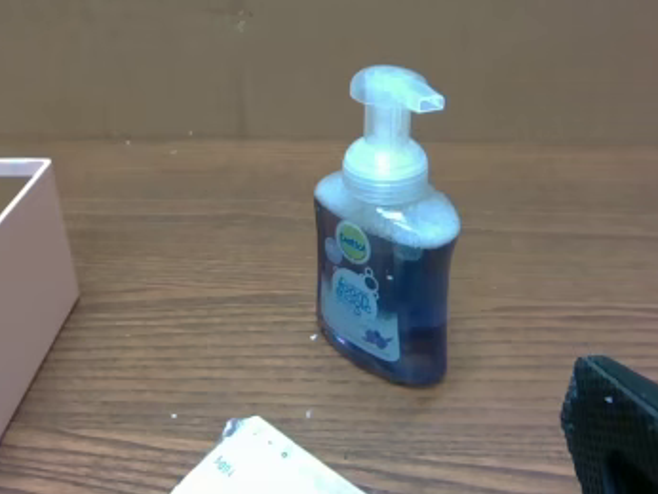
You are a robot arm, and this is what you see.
**From the camera, how far is the bottle at (385, 215) in inches? Answer in JSON.**
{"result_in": 12.0}

**Measure the sideways offset of the bottle at (385, 215) from the jaws. Use inches. Answer in JSON. Count right as positive.**
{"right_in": 2.3}

